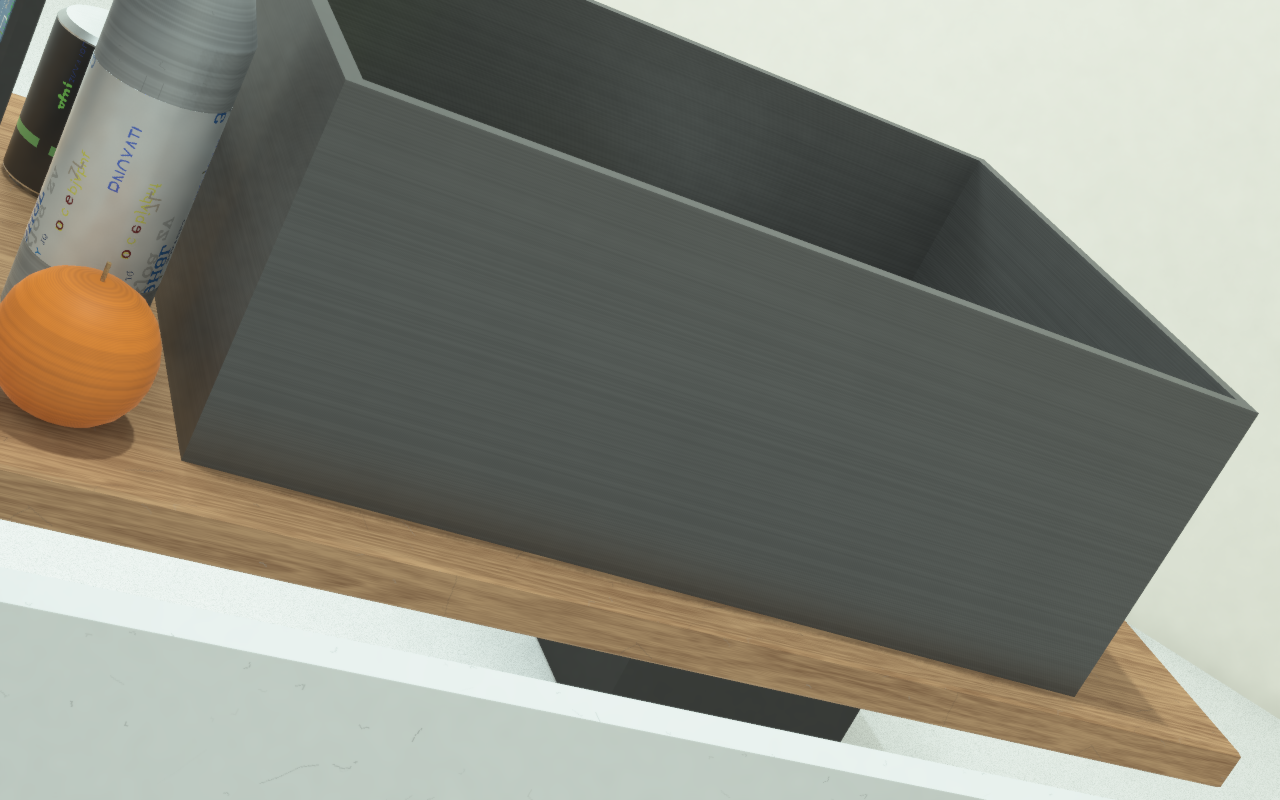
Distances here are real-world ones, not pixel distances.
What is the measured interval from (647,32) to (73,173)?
1.609ft

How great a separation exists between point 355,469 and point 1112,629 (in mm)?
509

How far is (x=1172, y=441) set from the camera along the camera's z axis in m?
1.204

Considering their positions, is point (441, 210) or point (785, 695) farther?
point (785, 695)

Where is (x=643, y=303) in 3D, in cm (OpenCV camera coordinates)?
(0.2, -5.1, 105.5)

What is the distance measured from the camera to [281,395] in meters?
1.023

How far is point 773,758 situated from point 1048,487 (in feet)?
1.541

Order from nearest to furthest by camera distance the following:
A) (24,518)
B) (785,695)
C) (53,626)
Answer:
(53,626) → (24,518) → (785,695)

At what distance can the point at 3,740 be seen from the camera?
25.98 inches

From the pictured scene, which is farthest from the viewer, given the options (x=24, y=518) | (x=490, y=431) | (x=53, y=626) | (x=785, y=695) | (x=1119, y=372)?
(x=785, y=695)

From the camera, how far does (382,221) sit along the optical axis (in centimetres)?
99.1

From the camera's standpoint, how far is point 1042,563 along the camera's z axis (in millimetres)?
1223

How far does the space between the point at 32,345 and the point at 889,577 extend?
518 millimetres

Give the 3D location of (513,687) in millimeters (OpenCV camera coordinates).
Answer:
(-46, 105, 731)

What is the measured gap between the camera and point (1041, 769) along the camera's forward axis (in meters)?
3.392

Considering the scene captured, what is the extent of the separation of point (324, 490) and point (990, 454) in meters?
0.389

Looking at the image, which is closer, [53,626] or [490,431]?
[53,626]

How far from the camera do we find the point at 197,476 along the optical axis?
1018mm

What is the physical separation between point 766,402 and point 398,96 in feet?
0.911

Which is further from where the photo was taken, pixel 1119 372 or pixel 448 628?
pixel 448 628

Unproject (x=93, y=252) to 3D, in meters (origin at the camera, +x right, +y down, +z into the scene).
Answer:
(-0.288, -0.078, 1.052)

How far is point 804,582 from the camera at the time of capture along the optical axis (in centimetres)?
117.9

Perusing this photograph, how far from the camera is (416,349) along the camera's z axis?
103.1cm
